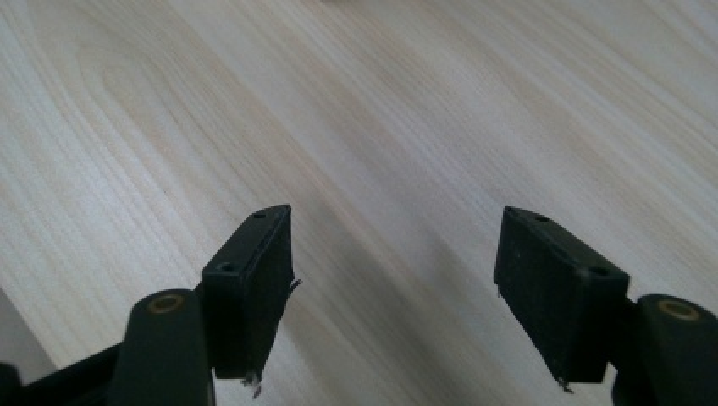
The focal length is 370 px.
**How far from the camera would you say the spot at pixel 583,115 is? Answer in cm.**
~14.0 cm

**At what distance from the camera does the spot at pixel 397,366 appear? Answer in cm.**
~12.0 cm

**i need the depth for the spot at pixel 227,164
Answer in cm.**
~13.3 cm

**Taking depth into account, what's the distance between the spot at pixel 227,164 and the spot at pixel 583,115? Answer in cm.**
~13.5 cm

**What's the z-distance of the spot at pixel 60,168 from the camera? Answer in cm.**
~13.1 cm

**The spot at pixel 302,296 is how far from the camera? Answer in cm.**
~12.4 cm

**does the camera sit more than 20 cm from the spot at pixel 43,178
(Y/N)**
N

**How far would I have to move to get from the spot at pixel 85,41 to the spot at pixel 60,168 in a straight line? Answer in cm.**
~5.2 cm

